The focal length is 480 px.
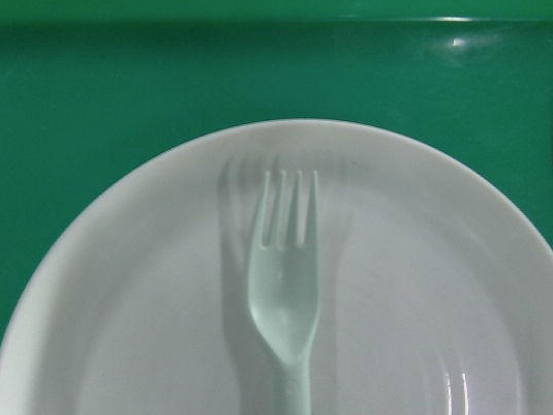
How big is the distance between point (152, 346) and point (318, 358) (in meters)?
0.055

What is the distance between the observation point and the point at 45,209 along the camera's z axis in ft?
0.517

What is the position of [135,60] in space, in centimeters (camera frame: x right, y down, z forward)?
(-4.8, -5.0, 16.2)

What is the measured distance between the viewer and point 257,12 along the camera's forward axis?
0.544 ft

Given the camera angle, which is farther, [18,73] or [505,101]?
[505,101]

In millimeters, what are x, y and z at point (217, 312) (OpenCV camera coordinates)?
(-19, 34, 157)

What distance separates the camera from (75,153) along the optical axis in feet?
0.523

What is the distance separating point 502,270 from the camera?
16.3cm

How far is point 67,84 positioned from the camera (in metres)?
0.160

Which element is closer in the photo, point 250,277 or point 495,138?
point 250,277

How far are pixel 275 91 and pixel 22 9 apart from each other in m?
0.088

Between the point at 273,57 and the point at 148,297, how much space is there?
9.2 centimetres

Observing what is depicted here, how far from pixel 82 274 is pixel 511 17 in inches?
6.86

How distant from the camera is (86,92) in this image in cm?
16.0

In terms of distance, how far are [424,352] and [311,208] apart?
6.2cm

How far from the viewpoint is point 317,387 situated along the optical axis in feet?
0.525

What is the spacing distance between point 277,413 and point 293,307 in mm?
33

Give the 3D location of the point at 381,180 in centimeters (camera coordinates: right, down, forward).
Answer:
(3.5, -0.9, 16.2)

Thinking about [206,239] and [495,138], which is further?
[495,138]

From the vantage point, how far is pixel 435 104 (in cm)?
17.6

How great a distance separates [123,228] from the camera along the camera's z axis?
0.480ft
